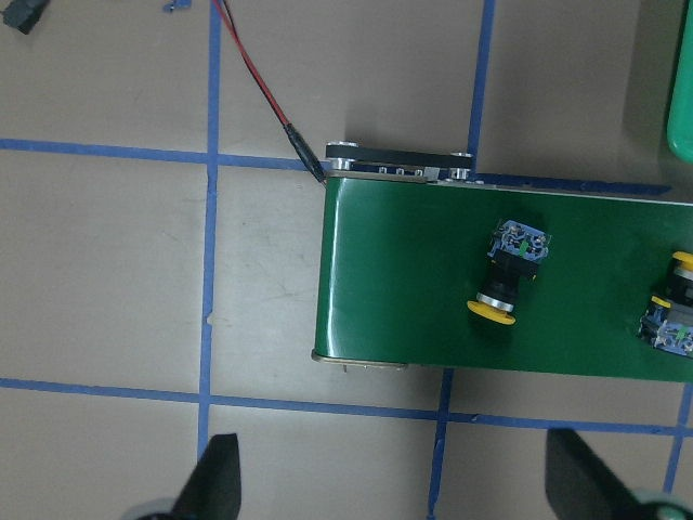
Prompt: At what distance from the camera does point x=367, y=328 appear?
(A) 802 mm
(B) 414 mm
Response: (B)

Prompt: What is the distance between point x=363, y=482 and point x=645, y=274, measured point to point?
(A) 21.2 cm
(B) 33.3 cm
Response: (B)

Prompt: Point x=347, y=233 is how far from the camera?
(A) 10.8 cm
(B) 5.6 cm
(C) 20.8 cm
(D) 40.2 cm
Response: (D)

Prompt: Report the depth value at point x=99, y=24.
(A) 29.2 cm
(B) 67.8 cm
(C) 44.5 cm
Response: (C)

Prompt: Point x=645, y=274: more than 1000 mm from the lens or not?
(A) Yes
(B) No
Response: (B)

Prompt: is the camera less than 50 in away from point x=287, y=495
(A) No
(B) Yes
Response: (B)

